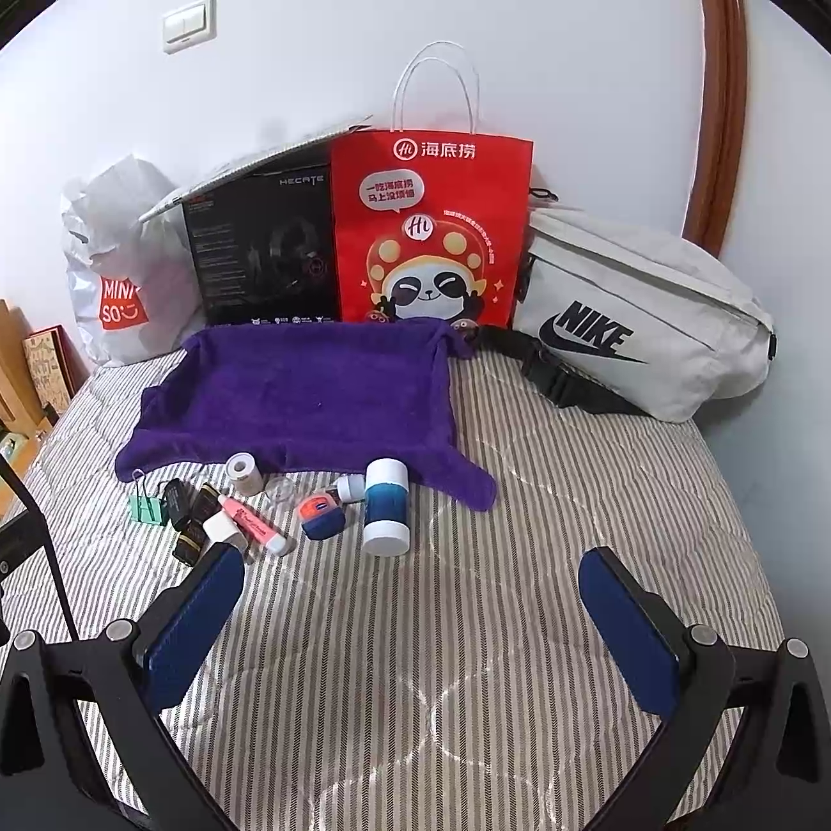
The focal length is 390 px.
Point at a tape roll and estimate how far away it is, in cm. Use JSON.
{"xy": [242, 468], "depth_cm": 33.9}
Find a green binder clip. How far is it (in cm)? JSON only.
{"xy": [146, 509], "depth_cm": 31.1}
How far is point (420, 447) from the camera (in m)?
0.337
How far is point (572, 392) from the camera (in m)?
0.423
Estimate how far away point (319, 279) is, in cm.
48.6
